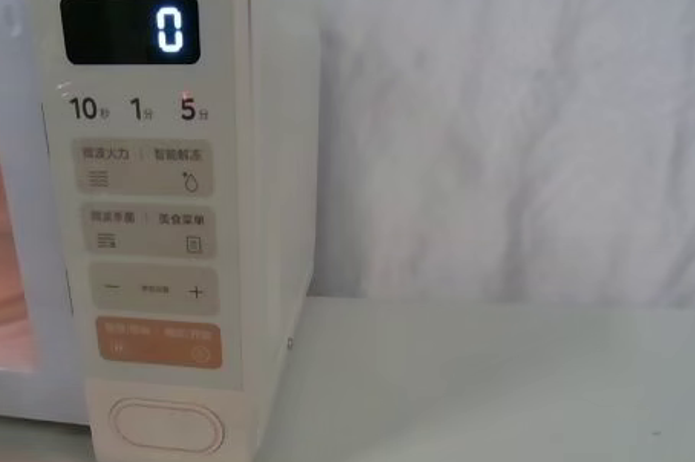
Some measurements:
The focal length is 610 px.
Operator: Guess how far the orange key @ (158, 343) is from the lens. Answer in centimeters. No need to be exact.
Robot: 28cm
Operator: Checking: how far is the button @ (169, 426) from my camera right now? Answer in centimeters. No need to be exact.
Robot: 29cm
Operator: Q: distance between the orange key @ (158, 343) and the button @ (169, 426)? Answer in centimeters. No need to be exact.
Robot: 5cm
Operator: What is the true length of the button @ (169, 426), not its size in pixels? Answer in centimeters. No need to be exact.
Robot: 6cm
